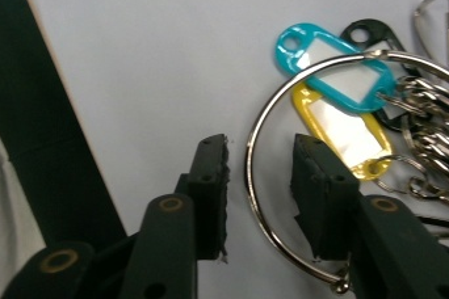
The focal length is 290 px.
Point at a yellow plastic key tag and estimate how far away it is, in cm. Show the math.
Location: (351, 131)
Opposite edges: (300, 84), (386, 167)
Size in the image = sqrt((386 - 300)^2 + (167 - 84)^2) = 120 px
Physical size ≈ 4.4 cm
Depth = focal length * physical size / size in the image = 290 * 4.4 / 120 = 10.6 cm
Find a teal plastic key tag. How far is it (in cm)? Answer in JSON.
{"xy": [351, 84], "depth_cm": 10.7}
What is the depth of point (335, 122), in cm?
10.9
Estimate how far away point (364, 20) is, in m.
0.112
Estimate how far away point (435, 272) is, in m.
0.047
